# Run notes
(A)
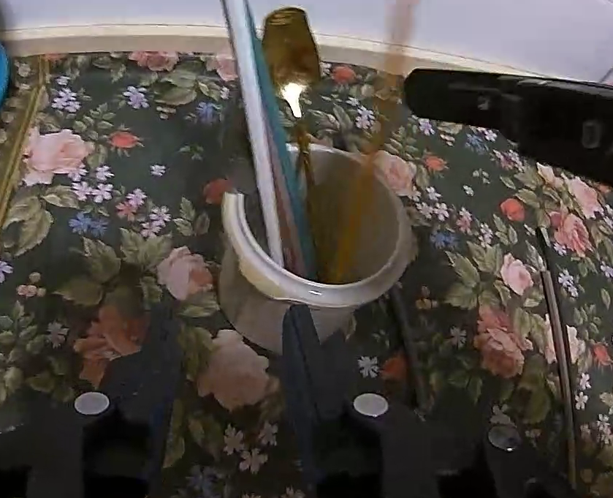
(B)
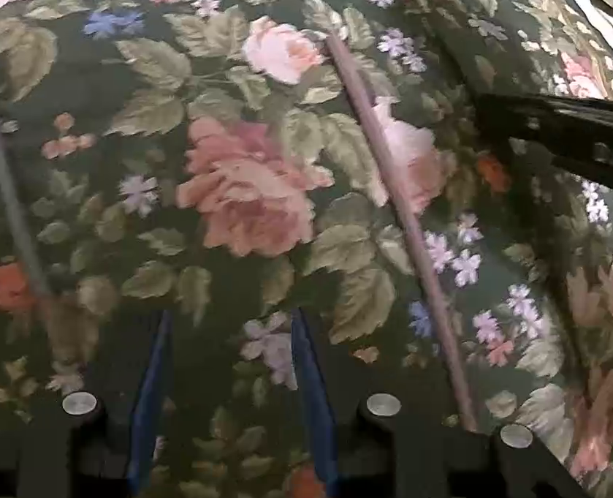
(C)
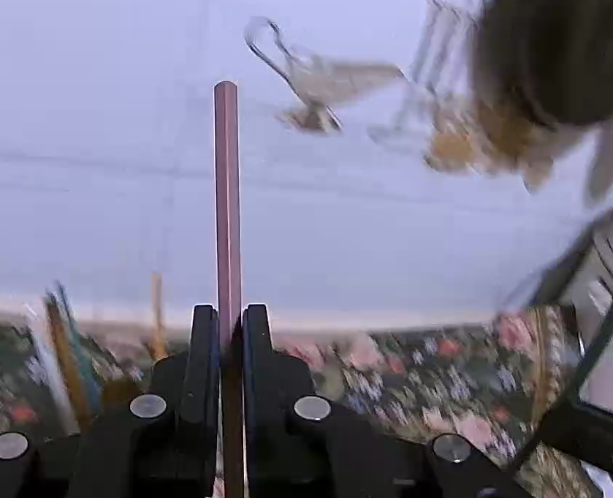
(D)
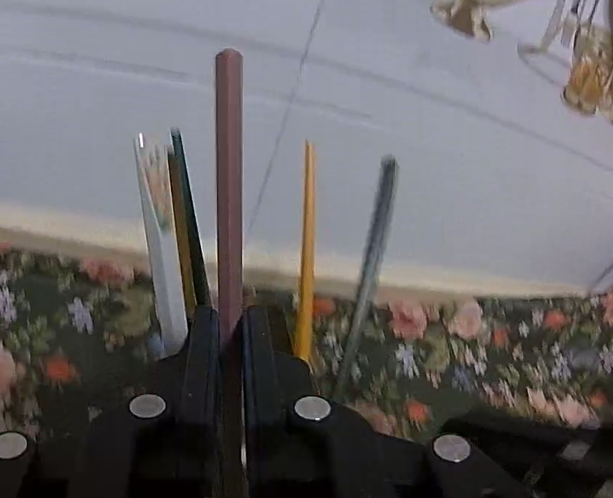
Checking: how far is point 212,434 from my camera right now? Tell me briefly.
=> 75 mm from the camera.
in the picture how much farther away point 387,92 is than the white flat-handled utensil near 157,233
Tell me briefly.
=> 181 mm behind.
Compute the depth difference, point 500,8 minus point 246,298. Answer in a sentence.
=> I'd say -89 mm.
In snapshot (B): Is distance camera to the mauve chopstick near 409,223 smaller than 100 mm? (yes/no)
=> No.
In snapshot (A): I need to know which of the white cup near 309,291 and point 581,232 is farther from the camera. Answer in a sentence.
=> That's point 581,232.
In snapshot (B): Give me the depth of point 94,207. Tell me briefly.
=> 142 mm from the camera.
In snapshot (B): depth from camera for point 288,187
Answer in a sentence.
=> It's 167 mm away.
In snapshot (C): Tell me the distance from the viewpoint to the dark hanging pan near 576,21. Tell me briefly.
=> About 268 mm.
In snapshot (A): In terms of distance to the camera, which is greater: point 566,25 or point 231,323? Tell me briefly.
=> Point 566,25, by depth.
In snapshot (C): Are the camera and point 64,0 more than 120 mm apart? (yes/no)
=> Yes.
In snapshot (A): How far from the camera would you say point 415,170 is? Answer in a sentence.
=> It's roughly 374 mm from the lens.
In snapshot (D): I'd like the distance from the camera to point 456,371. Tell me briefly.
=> 386 mm, roughly.
